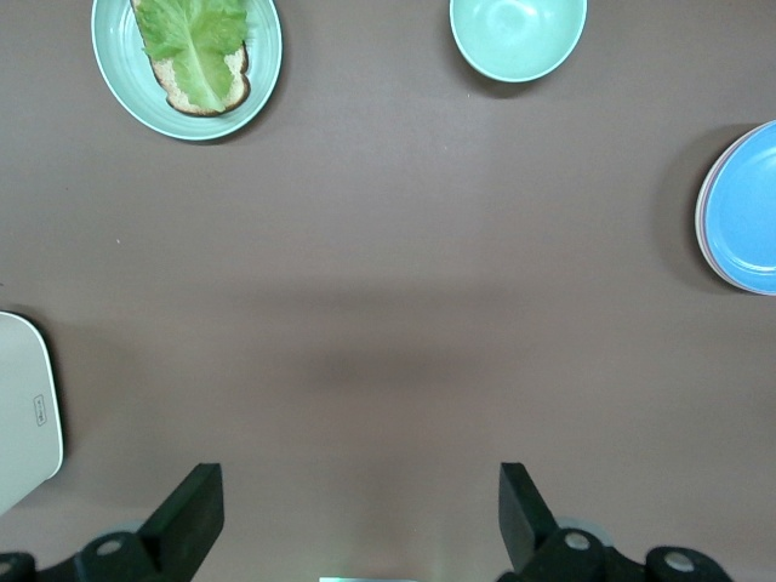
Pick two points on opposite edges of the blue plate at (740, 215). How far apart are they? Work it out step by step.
Actual size ≈ 16.2 cm
Edge pixels: (739, 143), (739, 286)
Size in the image = 286 − 143 = 143 px
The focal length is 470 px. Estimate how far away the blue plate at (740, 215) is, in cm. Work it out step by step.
Depth = focal length × actual size / size in the image = 470 × 16.2 / 143 = 53.2 cm
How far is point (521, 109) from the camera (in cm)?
52.5
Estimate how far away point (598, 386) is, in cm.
59.8
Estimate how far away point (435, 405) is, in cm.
60.4
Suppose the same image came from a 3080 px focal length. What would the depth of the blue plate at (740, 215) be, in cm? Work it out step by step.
Depth = focal length × actual size / size in the image = 3080 × 16.2 / 143 = 348.9 cm
